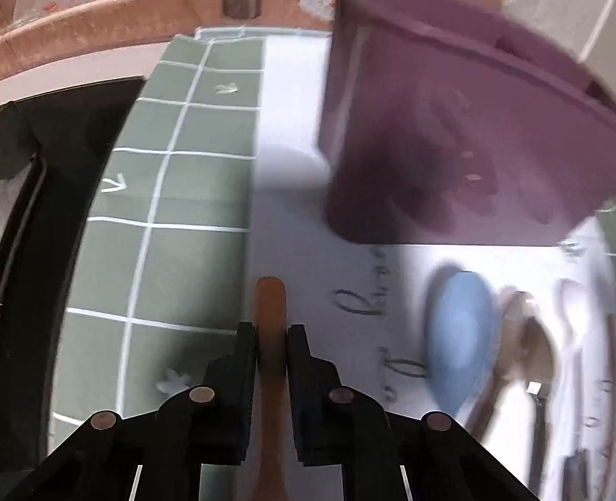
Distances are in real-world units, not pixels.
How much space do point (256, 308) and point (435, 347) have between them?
8.3cm

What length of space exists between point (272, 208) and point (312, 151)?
48 millimetres

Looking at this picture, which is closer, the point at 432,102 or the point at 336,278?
the point at 432,102

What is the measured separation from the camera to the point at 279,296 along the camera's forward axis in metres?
0.13

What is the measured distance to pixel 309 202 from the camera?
16.3 cm

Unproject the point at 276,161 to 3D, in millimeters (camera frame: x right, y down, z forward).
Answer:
(-17, -50, 173)

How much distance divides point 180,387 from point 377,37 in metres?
0.14

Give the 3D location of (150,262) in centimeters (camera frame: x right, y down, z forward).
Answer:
(-7.1, 0.6, 13.2)

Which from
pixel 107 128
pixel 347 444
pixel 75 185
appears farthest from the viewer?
pixel 107 128

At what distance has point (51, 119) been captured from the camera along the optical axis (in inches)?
6.59

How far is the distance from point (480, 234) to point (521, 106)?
87 millimetres

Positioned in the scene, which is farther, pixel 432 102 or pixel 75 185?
pixel 75 185

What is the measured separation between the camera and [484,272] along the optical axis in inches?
6.32

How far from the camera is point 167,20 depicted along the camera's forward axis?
21.1cm

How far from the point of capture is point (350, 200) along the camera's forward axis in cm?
13.3

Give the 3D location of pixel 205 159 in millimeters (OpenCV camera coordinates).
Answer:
(-56, -50, 165)

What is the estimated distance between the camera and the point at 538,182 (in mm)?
115

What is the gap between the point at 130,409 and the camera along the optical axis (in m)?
0.10

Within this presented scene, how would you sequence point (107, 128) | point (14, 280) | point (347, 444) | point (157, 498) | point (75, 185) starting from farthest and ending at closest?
point (107, 128)
point (75, 185)
point (14, 280)
point (347, 444)
point (157, 498)

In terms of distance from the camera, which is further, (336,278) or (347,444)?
(336,278)

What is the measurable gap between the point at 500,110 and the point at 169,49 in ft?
0.81

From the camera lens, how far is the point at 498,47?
0.12m

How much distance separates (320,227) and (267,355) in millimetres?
69
